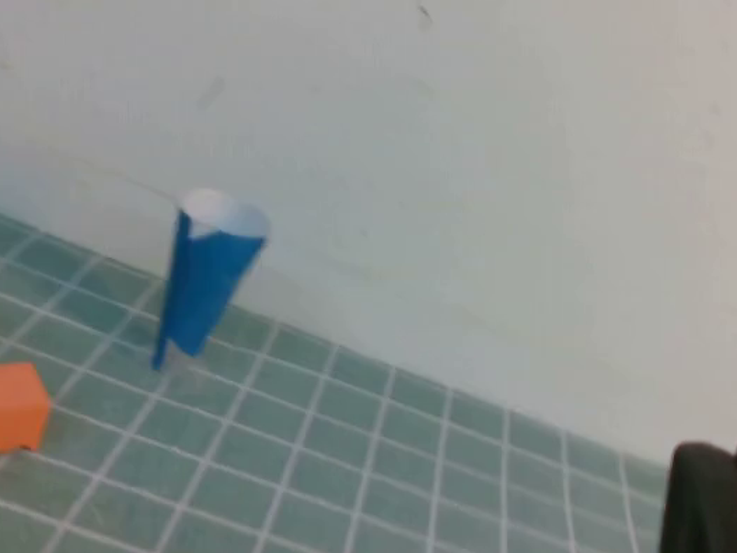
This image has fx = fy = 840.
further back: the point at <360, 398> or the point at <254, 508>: the point at <360, 398>
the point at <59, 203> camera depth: 23.9 inches
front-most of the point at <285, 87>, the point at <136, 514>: the point at <136, 514>
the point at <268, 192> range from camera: 23.0 inches
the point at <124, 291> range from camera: 23.2 inches
